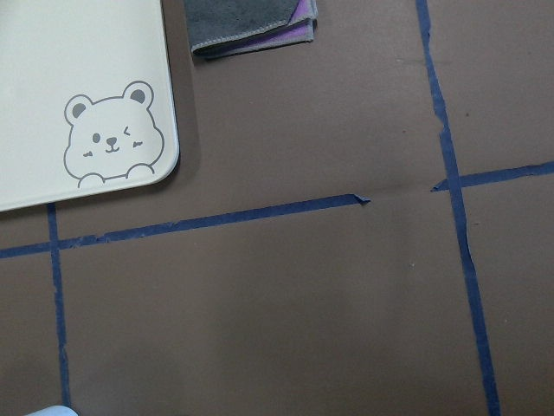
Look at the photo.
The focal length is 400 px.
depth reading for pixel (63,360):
15.9 inches
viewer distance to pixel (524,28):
13.7 inches
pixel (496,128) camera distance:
13.6 inches
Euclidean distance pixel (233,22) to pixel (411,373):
14.2 inches
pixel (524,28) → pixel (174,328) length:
16.5 inches
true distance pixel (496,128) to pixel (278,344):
10.7 inches
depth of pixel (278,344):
14.4 inches
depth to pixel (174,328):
15.2 inches
